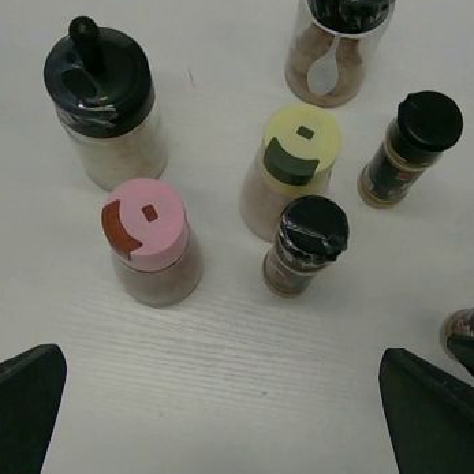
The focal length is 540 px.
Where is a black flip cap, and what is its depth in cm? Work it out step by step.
Location: (100, 104)
Edges: (47, 56), (150, 108)
Size in pixels = √((150 - 47)² + (108 - 56)²) = 115 px
Real size ≈ 6.4 cm
Depth = focal length × real size / size in pixels = 540 × 6.4 / 115 = 30.1 cm
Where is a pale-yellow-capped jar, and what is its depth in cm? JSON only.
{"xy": [290, 165], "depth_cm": 30.6}
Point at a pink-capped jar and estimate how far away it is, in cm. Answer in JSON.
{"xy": [149, 241], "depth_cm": 29.2}
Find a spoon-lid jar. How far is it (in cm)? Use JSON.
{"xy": [347, 22], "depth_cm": 34.3}
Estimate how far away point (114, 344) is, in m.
0.38
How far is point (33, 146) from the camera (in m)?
0.41
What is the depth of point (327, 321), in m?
0.40
